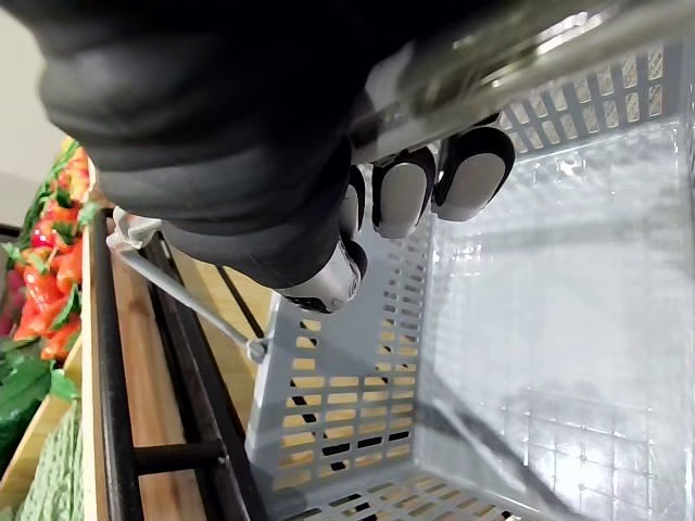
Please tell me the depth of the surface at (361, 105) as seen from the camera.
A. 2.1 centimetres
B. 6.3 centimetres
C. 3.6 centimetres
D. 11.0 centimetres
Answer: B
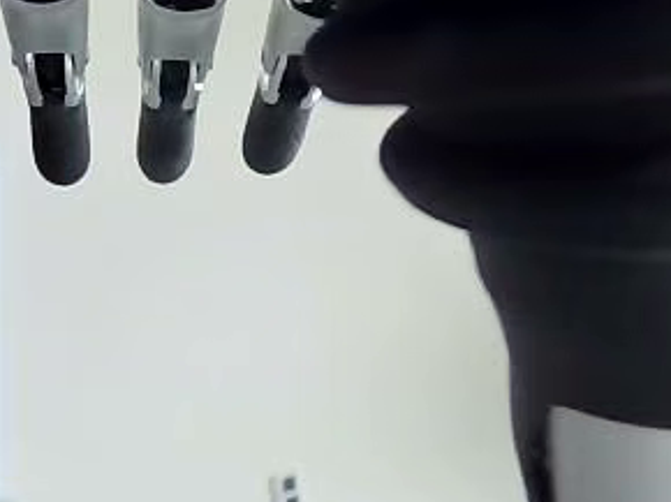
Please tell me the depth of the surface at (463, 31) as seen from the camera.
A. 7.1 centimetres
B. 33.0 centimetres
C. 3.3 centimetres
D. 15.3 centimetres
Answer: A
